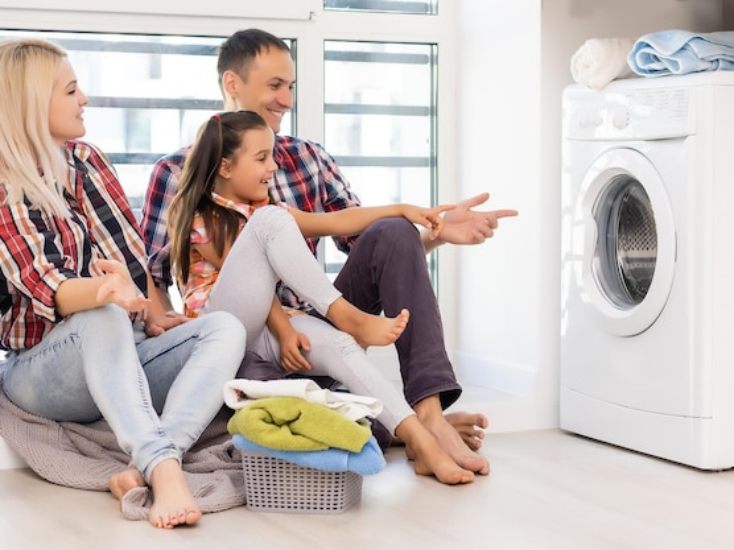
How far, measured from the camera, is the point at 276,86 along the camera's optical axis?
2.77 metres

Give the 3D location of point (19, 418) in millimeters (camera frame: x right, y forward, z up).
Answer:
(-706, 2400, -292)

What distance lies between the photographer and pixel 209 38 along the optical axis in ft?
10.8

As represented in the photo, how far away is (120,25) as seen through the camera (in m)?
3.19

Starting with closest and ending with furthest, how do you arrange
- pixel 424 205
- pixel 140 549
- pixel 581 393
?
pixel 140 549, pixel 581 393, pixel 424 205

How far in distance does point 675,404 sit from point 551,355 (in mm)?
537

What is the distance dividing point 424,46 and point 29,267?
1.66 m

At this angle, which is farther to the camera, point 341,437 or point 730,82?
point 730,82

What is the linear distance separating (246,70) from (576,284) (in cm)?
93

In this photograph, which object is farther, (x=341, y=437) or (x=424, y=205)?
(x=424, y=205)

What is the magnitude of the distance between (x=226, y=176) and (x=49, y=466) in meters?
0.71

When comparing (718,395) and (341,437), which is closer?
(341,437)

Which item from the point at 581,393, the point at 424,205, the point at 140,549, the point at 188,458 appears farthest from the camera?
the point at 424,205

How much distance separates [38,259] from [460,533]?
36.9 inches

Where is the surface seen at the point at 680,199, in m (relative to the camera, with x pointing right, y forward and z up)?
(0.66, 2.48, 0.16)

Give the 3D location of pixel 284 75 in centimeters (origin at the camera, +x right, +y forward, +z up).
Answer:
(-19, 278, 47)

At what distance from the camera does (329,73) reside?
11.2 ft

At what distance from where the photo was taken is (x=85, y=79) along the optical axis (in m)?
3.22

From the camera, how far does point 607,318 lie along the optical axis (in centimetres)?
269

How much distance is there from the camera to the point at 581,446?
8.93ft

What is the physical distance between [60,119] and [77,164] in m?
0.14

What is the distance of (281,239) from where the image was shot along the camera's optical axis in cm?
235

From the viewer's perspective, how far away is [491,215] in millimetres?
2538
